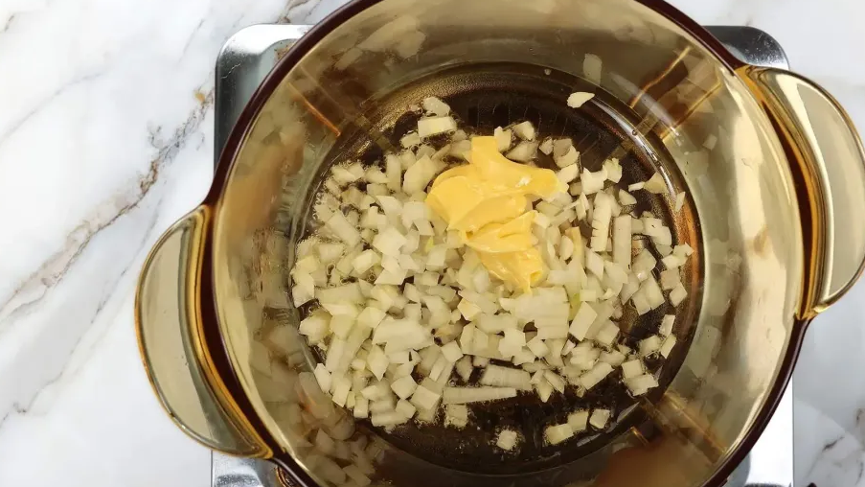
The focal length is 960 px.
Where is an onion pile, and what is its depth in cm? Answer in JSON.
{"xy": [468, 316], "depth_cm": 36.6}
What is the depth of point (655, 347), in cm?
37.9
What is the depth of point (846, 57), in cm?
40.3
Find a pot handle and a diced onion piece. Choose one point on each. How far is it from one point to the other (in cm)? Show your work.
Pot handle: at (825, 183), depth ≈ 32.4 cm
Diced onion piece: at (477, 394), depth ≈ 37.0 cm
Offset across the image ≈ 14.4 cm
Depth offset = 37.0 − 32.4 = 4.6 cm
Distance = √(offset across the image² + depth offset²) = √(14.4² + 4.6²) = 15.1 cm
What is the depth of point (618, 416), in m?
0.375
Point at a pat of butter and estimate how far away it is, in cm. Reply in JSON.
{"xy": [495, 210], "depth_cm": 35.9}
